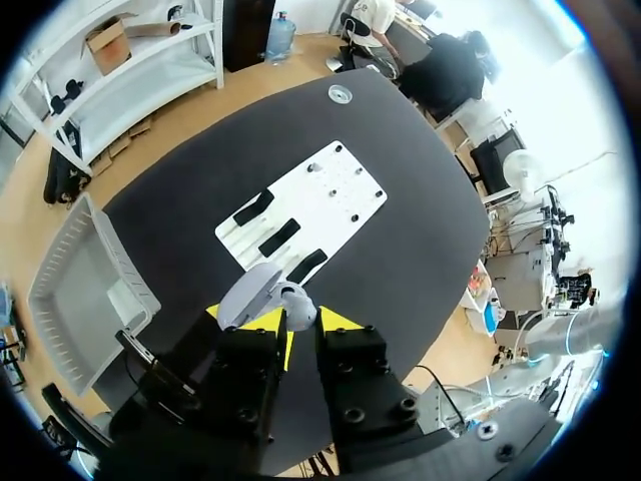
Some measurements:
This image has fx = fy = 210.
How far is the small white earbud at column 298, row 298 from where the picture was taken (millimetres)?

About 114 millimetres.

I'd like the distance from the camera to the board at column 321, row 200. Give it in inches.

About 14.6 inches.

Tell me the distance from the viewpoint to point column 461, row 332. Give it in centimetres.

I'd estimate 118.5 centimetres.

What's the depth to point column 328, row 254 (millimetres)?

About 355 millimetres from the camera.

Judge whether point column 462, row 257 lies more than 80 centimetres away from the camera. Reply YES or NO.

NO

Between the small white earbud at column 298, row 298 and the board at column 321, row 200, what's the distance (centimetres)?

roughly 27.4 centimetres

